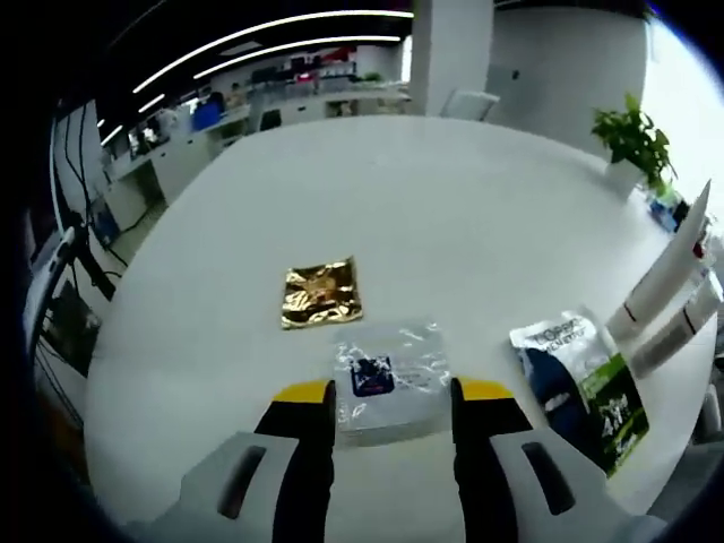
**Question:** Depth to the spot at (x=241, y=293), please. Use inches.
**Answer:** 7.5 inches

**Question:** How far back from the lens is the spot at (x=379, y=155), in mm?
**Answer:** 421 millimetres

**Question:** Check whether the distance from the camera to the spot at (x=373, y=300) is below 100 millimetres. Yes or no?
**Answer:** no

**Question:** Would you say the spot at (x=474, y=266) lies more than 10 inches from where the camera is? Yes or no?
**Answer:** no

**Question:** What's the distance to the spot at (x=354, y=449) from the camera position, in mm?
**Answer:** 115 millimetres

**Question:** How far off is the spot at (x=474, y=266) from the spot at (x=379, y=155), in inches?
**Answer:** 12.5 inches

